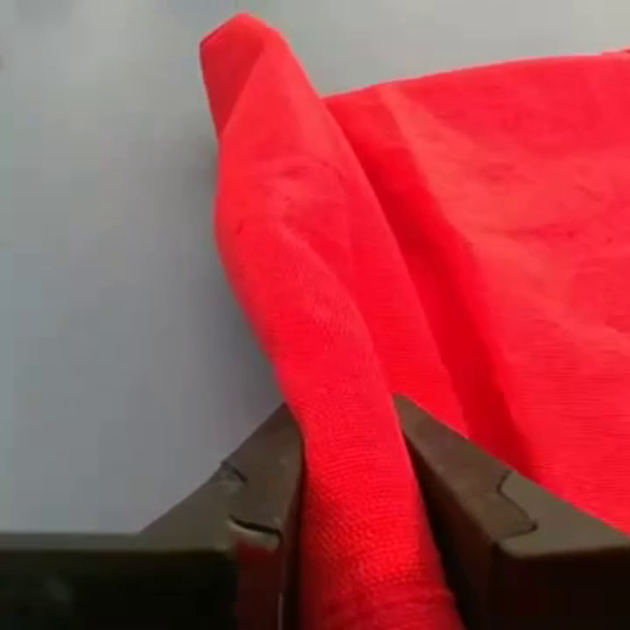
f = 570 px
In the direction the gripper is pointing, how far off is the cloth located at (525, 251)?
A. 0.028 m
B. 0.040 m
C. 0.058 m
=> C
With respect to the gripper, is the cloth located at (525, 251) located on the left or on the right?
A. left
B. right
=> B
